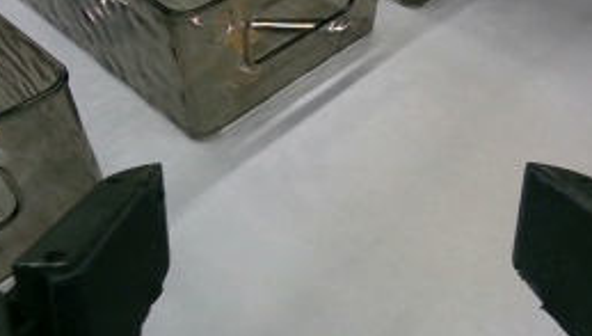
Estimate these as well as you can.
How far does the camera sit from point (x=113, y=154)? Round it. Maybe 25 centimeters.
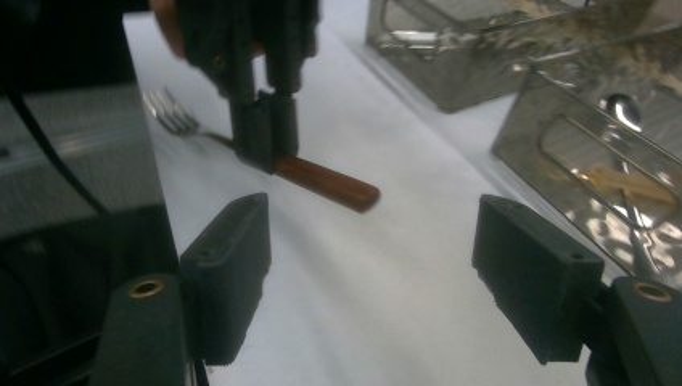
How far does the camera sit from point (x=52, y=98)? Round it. Maybe 127 centimeters.
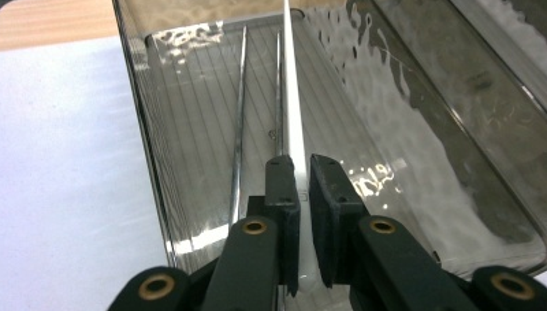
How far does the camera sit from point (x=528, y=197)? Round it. Maybe 18 centimeters.
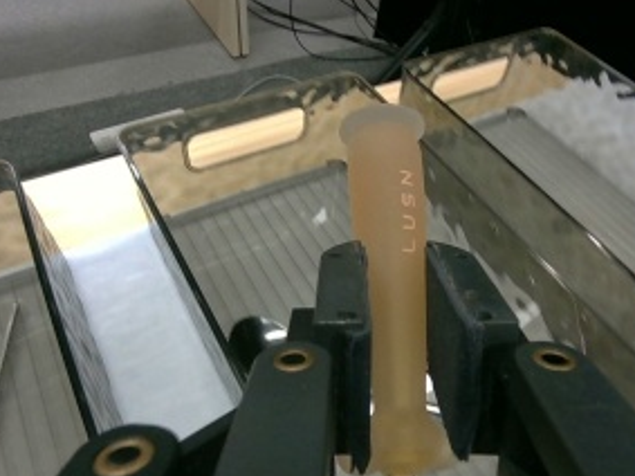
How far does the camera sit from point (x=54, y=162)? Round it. Maybe 134 centimeters.
